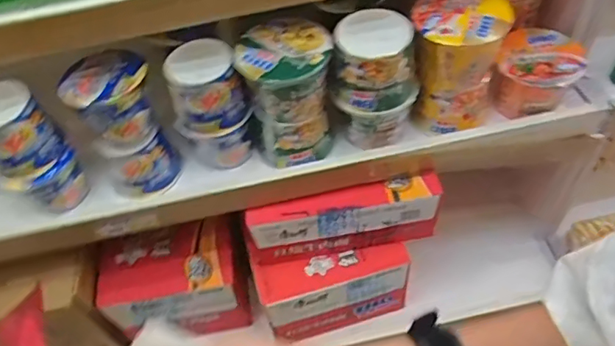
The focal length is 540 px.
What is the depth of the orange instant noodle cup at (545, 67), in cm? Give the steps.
Opposite edges: (493, 71), (585, 71)
Real span: about 16.3 cm
Apparent span = 585 - 493 = 92 px
Depth = focal length * real span / apparent span = 540 * 16.3 / 92 = 95.7 cm
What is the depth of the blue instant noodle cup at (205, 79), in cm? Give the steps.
Opposite edges: (192, 40), (220, 130)
Real span: about 15.4 cm
Apparent span = sqrt((220 - 192)^2 + (130 - 40)^2) = 94 px
Depth = focal length * real span / apparent span = 540 * 15.4 / 94 = 88.5 cm
